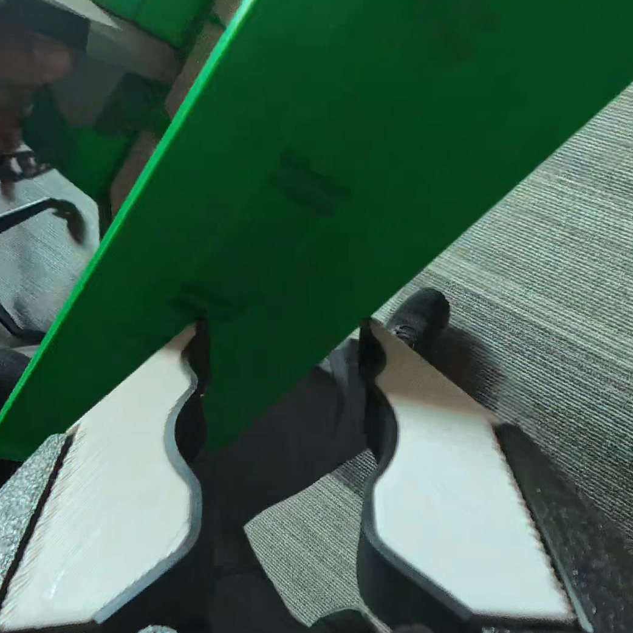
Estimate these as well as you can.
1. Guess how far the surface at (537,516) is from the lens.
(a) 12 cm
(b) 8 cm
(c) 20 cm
(b) 8 cm
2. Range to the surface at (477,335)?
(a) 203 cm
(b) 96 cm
(b) 96 cm
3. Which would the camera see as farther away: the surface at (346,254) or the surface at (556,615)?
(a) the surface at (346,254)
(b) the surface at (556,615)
(a) the surface at (346,254)
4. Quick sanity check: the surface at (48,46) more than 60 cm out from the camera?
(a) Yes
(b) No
(b) No
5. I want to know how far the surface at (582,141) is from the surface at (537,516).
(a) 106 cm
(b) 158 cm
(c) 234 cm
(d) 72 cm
(a) 106 cm
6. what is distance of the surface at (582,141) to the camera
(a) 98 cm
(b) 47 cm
(a) 98 cm
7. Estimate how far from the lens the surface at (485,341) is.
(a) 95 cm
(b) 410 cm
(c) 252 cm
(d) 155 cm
(a) 95 cm
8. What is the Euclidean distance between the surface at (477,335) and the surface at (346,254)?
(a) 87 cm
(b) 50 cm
(a) 87 cm
